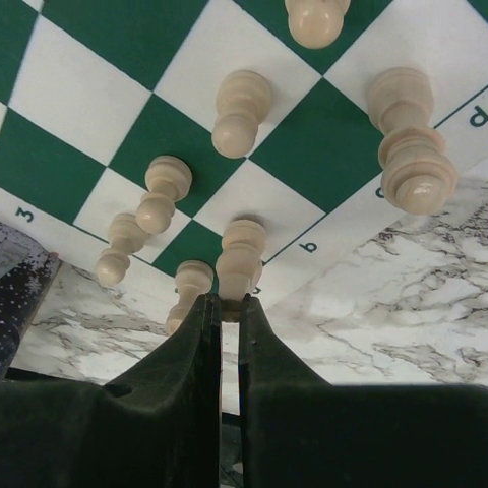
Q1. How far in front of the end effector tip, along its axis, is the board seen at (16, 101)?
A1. 4.8 centimeters.

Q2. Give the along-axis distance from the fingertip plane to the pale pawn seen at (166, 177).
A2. 3.2 centimeters.

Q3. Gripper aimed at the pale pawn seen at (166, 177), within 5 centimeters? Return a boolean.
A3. True

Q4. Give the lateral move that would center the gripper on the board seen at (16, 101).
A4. 7.1 centimeters to the left.

